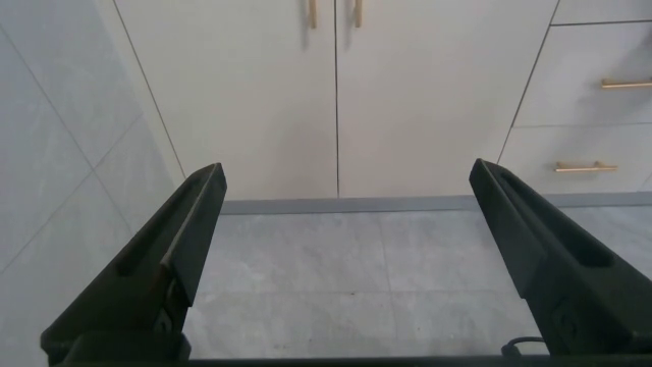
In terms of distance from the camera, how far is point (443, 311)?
79.4 cm

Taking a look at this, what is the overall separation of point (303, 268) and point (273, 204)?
0.235 meters

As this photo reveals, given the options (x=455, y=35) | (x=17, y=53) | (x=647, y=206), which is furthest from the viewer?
(x=647, y=206)

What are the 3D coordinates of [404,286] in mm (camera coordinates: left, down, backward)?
(-205, 252, -847)

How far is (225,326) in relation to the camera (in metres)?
0.767

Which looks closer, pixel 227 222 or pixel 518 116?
pixel 518 116

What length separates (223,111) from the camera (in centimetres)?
75.0

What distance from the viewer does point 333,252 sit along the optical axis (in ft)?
3.084

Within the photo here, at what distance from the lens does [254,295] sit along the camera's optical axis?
83.5 centimetres

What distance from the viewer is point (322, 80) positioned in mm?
705

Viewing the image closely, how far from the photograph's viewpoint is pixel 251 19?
62.3 centimetres

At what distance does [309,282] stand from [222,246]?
11.11 inches

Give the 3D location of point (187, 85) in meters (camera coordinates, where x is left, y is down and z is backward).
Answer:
(0.291, -0.219, -0.705)

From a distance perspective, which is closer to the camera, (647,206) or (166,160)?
(166,160)

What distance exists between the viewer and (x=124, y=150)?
68.2 centimetres

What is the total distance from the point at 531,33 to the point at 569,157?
38.4cm

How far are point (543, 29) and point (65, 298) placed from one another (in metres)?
0.971

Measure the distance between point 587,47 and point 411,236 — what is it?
59.6cm

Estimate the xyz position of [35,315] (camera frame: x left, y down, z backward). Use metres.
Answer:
(0.415, 0.183, -0.473)

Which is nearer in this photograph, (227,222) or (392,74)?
(392,74)

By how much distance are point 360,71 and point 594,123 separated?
0.584 metres

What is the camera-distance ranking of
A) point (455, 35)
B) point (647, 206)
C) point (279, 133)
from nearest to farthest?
1. point (455, 35)
2. point (279, 133)
3. point (647, 206)

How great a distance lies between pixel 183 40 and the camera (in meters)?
0.645
